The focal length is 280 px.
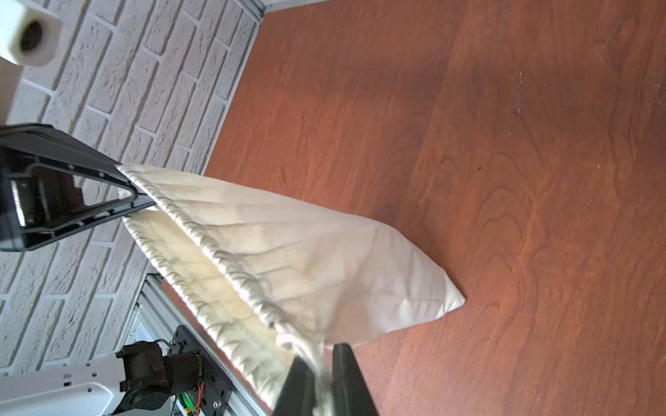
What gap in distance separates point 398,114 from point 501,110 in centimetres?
13.8

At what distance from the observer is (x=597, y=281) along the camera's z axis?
0.918 ft

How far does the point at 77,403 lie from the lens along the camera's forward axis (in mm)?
365

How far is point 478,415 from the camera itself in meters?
0.30

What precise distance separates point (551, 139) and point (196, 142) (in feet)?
2.42

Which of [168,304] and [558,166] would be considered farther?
[168,304]

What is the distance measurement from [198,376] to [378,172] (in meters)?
0.47

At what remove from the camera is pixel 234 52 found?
751 millimetres

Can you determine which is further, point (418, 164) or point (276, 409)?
point (418, 164)

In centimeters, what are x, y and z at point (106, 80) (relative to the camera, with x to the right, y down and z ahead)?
(-46.3, -24.3, 55.7)

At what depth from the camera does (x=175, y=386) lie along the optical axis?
479mm

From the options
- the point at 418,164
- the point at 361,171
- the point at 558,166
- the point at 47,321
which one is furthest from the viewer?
the point at 47,321

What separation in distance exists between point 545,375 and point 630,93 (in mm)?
283

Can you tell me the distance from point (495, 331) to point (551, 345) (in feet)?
0.16

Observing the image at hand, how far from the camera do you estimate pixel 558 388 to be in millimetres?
277

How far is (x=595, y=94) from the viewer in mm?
313

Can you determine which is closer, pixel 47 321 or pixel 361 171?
pixel 361 171

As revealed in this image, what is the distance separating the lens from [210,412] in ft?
1.60

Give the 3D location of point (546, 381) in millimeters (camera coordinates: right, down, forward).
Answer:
(208, 157, 283)

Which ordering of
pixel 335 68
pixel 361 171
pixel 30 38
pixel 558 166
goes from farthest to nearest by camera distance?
pixel 335 68 → pixel 361 171 → pixel 558 166 → pixel 30 38

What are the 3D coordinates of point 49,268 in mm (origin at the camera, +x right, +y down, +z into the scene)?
(-585, 116, 567)

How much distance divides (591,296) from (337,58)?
496mm

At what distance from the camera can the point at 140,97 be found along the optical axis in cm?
60.9
